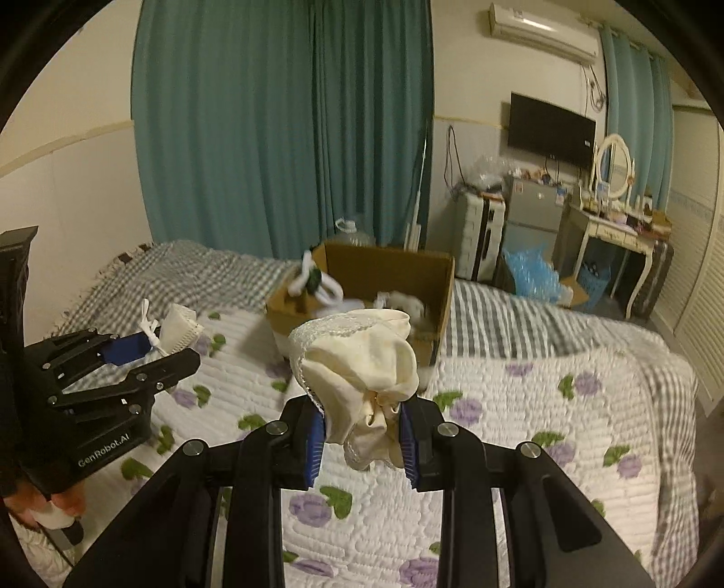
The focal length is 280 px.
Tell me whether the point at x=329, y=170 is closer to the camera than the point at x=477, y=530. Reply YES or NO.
NO

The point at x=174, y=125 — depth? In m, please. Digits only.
0.74

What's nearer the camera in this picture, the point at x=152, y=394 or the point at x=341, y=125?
point at x=152, y=394

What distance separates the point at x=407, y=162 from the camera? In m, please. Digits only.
1.87

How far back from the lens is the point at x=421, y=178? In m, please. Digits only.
1.88

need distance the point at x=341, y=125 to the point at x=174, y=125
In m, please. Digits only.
1.37

